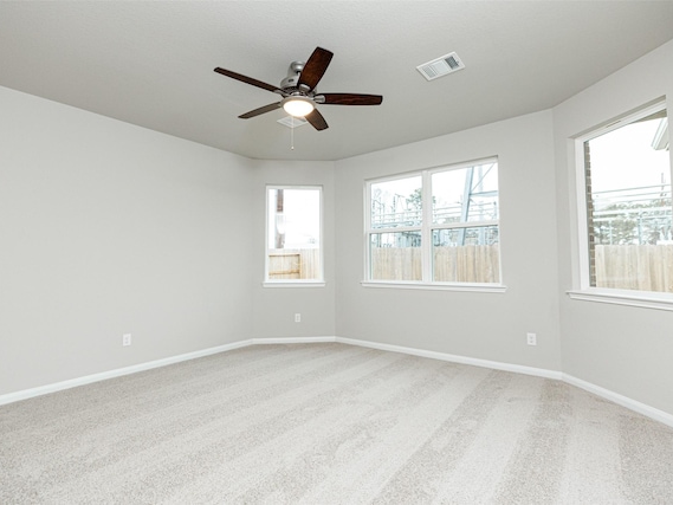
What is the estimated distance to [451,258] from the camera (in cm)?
432

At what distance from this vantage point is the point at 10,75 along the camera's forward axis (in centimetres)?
273

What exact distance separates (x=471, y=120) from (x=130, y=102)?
329 centimetres

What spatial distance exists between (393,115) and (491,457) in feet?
9.73

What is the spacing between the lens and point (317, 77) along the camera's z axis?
2269 millimetres

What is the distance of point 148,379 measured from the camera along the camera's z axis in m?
3.49

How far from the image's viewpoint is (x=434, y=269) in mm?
4450

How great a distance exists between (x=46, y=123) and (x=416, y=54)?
3.18 meters

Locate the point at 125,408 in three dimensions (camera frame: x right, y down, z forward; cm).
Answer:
(-162, 120, 277)

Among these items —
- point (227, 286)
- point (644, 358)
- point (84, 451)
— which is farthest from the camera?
point (227, 286)

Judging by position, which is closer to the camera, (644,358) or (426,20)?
(426,20)

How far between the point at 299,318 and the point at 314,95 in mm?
3306

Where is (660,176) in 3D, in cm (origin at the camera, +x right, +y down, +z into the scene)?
(239, -56, 280)

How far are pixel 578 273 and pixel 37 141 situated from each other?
4921 mm

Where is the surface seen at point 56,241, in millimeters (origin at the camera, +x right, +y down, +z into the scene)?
(-2509, -95, 3198)

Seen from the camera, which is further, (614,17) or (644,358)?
(644,358)

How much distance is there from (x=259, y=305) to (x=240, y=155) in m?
2.06

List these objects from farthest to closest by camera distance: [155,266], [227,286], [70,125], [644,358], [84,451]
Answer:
[227,286] > [155,266] > [70,125] > [644,358] > [84,451]

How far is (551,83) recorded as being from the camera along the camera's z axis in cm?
311

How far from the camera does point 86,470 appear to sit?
194cm

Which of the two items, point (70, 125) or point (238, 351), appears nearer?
point (70, 125)

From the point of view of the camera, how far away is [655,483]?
1.90 metres

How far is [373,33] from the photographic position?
7.73 feet
